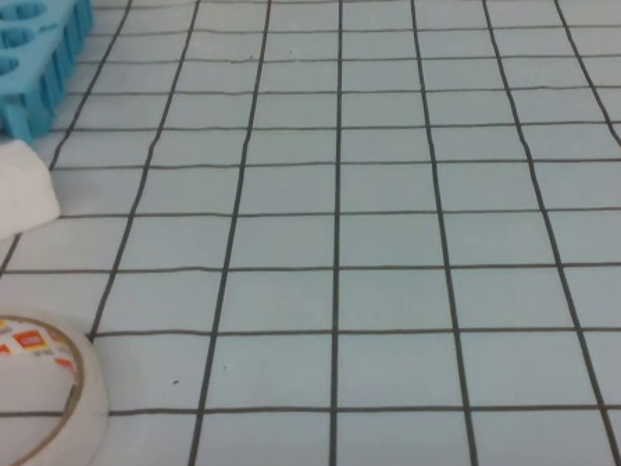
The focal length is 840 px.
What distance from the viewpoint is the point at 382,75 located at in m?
0.46

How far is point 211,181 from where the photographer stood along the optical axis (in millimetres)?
388

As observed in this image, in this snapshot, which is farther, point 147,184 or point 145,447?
point 147,184

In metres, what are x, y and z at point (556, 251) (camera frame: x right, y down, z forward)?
(0.102, 0.007, 0.344)

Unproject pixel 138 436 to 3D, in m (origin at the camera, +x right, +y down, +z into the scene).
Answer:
(-0.057, 0.067, 0.277)

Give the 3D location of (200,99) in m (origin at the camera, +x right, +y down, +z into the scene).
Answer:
(-0.057, -0.069, 0.444)

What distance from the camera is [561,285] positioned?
329 millimetres

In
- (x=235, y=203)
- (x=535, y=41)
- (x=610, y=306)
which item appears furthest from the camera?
(x=535, y=41)

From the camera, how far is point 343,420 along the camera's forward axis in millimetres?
279

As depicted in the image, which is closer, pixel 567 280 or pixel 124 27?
pixel 567 280

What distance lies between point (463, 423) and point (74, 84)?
0.945 ft

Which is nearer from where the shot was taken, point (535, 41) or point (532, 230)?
point (532, 230)

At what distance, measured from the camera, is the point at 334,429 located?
277mm

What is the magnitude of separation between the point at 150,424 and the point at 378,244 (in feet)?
0.41

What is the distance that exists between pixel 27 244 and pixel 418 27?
0.27 m

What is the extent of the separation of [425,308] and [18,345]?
0.15 meters

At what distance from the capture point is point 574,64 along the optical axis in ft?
1.53

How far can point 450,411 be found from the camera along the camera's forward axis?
28.1 cm

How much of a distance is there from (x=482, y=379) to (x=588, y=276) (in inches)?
2.88

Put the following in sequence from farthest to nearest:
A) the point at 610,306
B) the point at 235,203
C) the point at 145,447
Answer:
the point at 235,203 > the point at 610,306 > the point at 145,447

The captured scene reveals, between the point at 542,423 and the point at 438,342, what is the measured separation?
49mm

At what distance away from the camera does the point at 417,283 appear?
332 mm

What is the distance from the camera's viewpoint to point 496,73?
1.512ft
